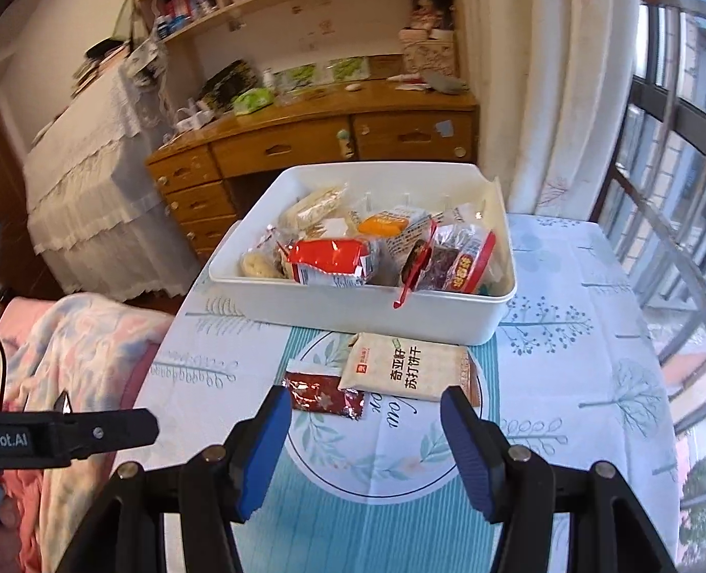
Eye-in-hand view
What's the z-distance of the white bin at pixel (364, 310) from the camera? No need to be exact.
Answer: Approx. 0.29 m.
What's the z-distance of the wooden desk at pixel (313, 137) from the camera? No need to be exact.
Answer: Approx. 0.85 m.
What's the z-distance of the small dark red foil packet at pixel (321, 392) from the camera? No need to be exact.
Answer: Approx. 0.28 m.
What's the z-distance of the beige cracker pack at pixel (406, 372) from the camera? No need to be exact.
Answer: Approx. 0.28 m.
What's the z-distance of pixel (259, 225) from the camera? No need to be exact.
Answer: Approx. 0.41 m.
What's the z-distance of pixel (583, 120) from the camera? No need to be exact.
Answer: Approx. 0.27 m.
